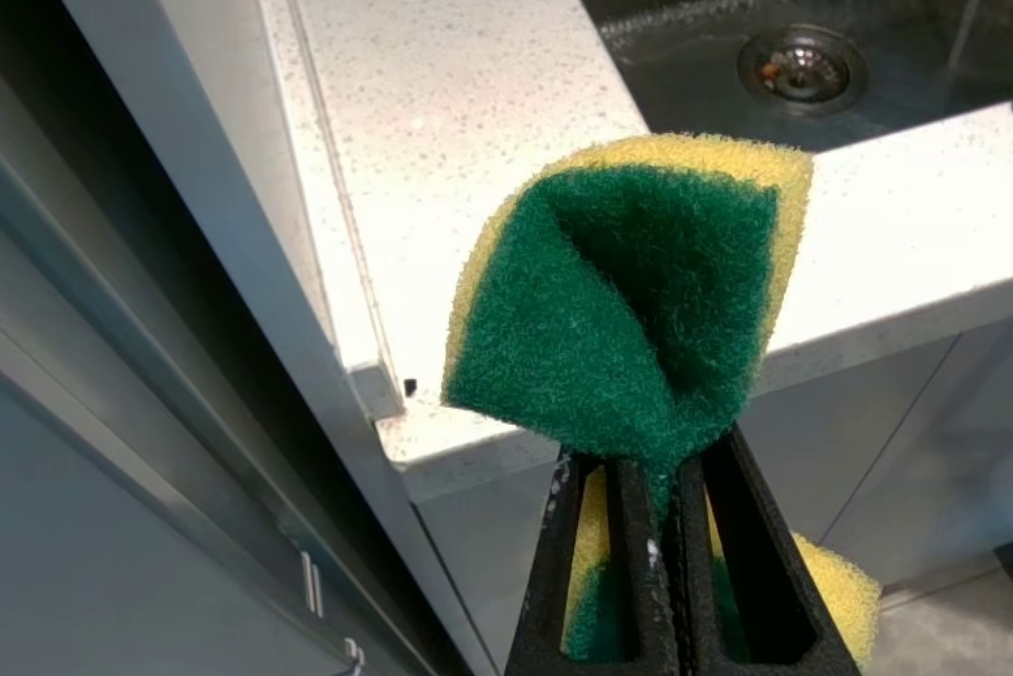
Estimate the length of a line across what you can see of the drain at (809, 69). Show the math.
Physical span ≈ 11.9 cm
Edge pixels: (739, 56), (866, 81)
Apparent span = √((866 - 739)² + (81 - 56)²) = 129 px
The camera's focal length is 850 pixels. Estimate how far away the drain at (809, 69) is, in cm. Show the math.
Distance from the camera = focal length × physical span / apparent span = 850 × 11.9 / 129 = 78.4 cm
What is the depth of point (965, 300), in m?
0.379
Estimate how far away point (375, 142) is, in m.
0.416
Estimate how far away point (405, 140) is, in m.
0.416
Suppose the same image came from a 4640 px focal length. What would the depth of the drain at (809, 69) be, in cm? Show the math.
Distance from the camera = focal length × physical span / apparent span = 4640 × 11.9 / 129 = 428.0 cm
